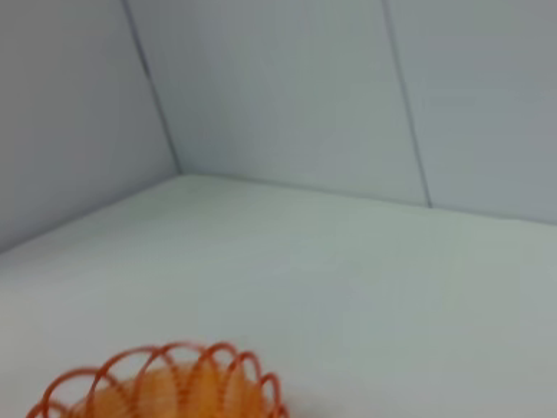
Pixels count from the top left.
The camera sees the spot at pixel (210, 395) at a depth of 18in.
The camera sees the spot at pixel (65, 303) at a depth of 28in.
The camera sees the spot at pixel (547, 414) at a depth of 16in.
